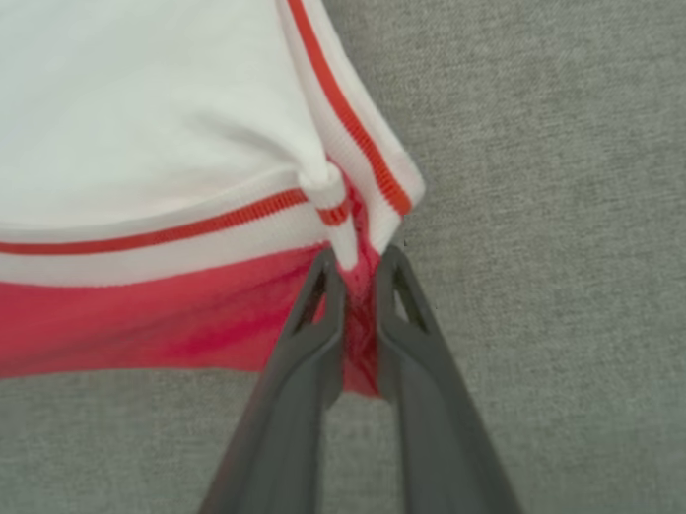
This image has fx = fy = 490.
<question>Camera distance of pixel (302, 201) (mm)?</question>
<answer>The depth is 109 mm.</answer>
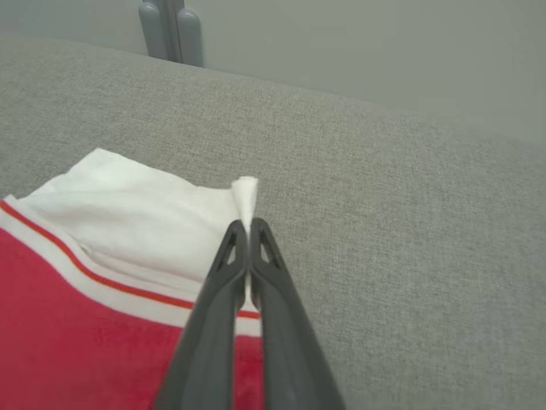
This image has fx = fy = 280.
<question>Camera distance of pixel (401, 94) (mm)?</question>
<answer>The depth is 548 mm.</answer>
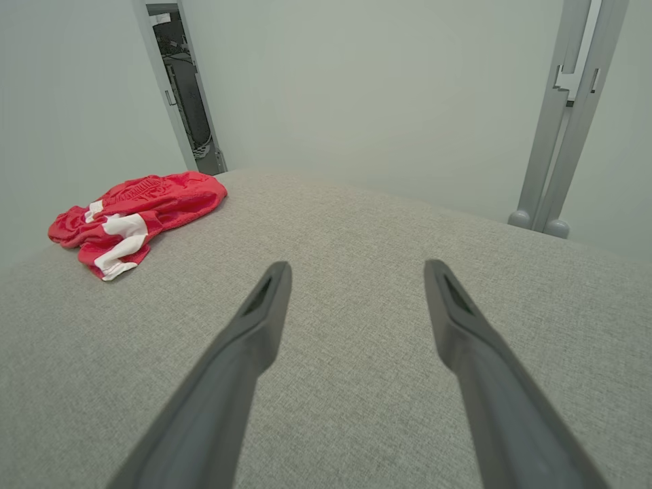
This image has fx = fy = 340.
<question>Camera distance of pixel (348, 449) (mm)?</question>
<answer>The depth is 190 mm.</answer>
